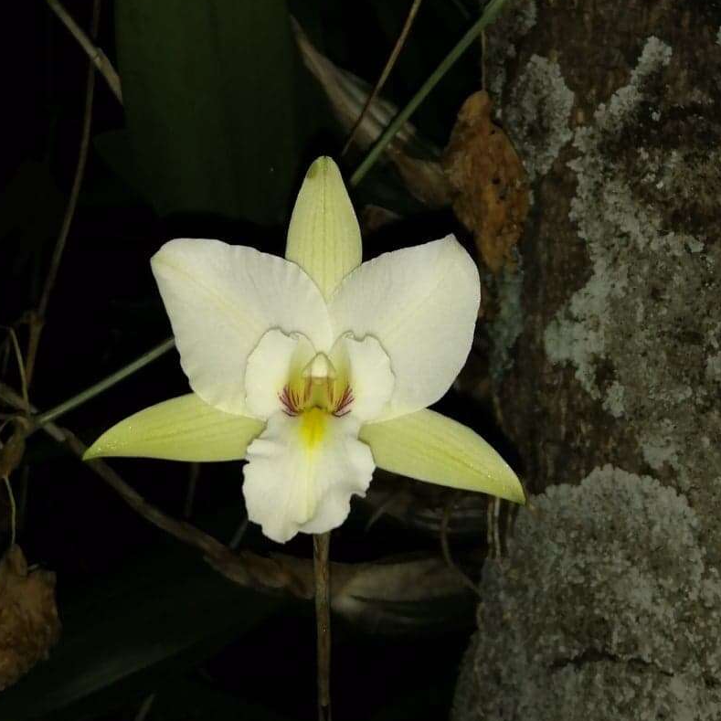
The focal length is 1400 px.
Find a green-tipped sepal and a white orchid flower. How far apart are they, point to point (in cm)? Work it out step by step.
Green-tipped sepal: at (179, 433), depth ≈ 29.7 cm
White orchid flower: at (316, 365), depth ≈ 30.0 cm
Gap across the image ≈ 3.2 cm
Depth gap = 30.0 - 29.7 = 0.3 cm
Straight-line distance = √(gap across the image² + depth gap²) = √(3.2² + 0.3²) = 3.2 cm
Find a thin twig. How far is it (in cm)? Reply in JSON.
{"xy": [94, 28], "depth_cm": 38.6}
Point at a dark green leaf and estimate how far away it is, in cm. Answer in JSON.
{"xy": [206, 42], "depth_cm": 31.9}
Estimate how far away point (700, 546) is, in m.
0.29
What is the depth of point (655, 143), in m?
0.31
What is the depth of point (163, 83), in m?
0.32
